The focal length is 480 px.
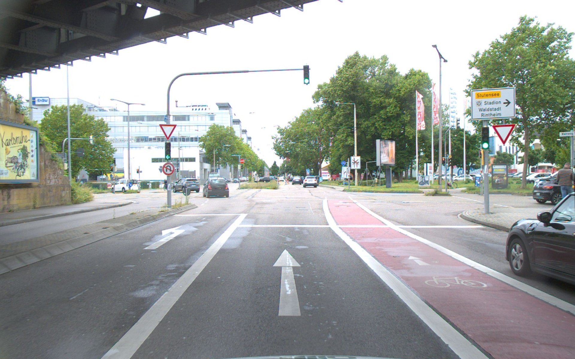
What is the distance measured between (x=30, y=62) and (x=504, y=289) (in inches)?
570

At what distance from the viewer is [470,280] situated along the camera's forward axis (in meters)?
7.56

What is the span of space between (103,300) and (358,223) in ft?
37.1

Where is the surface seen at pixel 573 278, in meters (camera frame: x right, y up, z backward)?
(3.83, -1.32, -6.59)

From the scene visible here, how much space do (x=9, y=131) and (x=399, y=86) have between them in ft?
210

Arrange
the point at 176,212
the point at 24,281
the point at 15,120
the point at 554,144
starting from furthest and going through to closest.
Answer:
1. the point at 554,144
2. the point at 15,120
3. the point at 176,212
4. the point at 24,281

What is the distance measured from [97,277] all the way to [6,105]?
19.3 m

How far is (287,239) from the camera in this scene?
12219mm

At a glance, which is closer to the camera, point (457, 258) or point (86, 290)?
point (86, 290)

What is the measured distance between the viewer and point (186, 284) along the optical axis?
23.8 ft

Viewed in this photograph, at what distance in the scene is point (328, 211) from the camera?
22342 mm

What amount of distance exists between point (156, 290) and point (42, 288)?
179cm

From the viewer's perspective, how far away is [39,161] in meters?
25.7

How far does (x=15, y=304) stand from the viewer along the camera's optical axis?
6.13 meters

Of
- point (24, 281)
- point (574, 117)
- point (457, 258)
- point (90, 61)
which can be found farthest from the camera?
point (574, 117)

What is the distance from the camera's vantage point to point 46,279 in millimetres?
7592

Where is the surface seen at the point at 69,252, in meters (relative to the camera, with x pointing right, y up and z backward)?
(-4.68, -1.51, -10.18)

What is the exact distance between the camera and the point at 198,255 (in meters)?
9.89

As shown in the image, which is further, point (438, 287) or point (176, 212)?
point (176, 212)

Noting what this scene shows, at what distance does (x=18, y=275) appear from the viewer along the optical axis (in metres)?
8.11

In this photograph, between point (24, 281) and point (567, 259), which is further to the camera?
point (24, 281)

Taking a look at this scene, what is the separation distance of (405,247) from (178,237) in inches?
235

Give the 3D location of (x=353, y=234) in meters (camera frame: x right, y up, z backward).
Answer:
(1.69, -1.52, -13.27)
